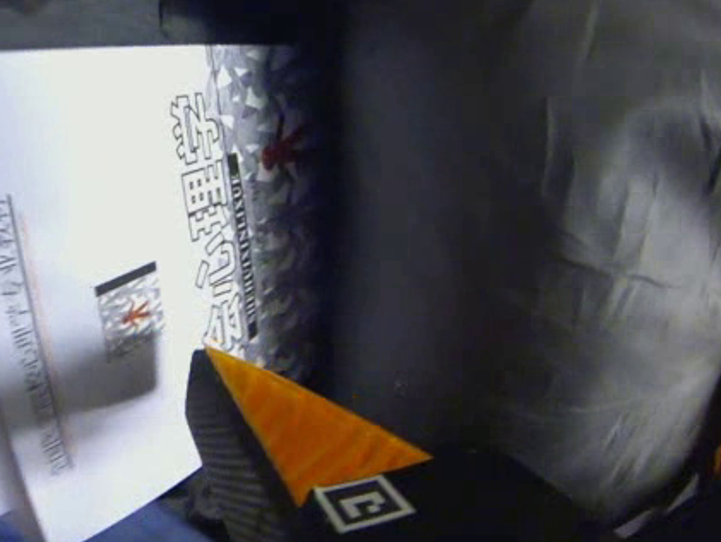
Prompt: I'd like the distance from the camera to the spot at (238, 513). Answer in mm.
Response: about 109 millimeters

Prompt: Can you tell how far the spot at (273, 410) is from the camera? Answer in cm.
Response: about 12.6 centimeters

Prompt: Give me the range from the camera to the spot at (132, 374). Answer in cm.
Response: about 14.8 centimeters

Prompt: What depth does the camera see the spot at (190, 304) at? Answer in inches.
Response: about 6.4 inches

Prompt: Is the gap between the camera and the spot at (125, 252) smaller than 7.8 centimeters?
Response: no

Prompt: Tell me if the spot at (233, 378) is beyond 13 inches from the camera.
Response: no

